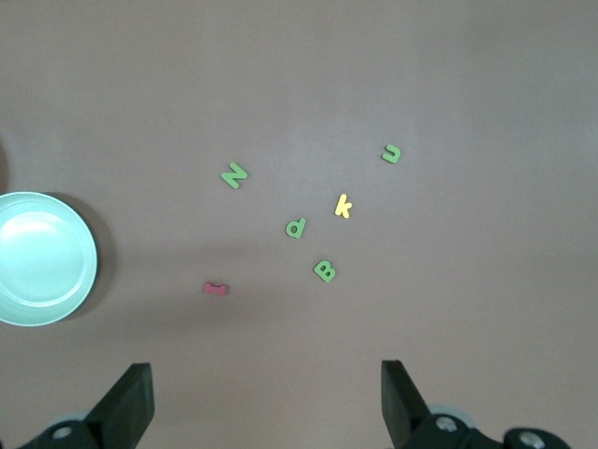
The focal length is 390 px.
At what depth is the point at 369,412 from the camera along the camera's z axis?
0.628 meters

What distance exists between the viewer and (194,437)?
2.015 feet

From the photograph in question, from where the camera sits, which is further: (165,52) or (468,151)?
(468,151)

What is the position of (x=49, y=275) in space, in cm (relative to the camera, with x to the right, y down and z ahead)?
(-37.8, 7.8, 57.8)

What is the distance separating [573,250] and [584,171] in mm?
128

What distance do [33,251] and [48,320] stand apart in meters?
0.107

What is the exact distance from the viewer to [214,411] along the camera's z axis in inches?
24.13

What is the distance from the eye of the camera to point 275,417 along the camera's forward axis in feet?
2.032

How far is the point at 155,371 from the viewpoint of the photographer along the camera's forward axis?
23.72 inches

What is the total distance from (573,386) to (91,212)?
82.3cm

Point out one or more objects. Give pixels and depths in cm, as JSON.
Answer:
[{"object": "green plate", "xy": [88, 259], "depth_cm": 57.4}, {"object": "green letters", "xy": [297, 227], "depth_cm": 59.8}]

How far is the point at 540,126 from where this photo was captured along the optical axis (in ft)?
2.000

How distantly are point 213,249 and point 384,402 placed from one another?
0.483 m

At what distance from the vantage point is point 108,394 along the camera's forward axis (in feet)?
0.401

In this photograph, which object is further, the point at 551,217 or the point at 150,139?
the point at 551,217

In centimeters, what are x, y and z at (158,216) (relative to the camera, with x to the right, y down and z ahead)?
(-21.4, -1.2, 58.6)

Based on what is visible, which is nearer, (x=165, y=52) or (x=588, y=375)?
(x=165, y=52)

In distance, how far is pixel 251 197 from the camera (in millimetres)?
592
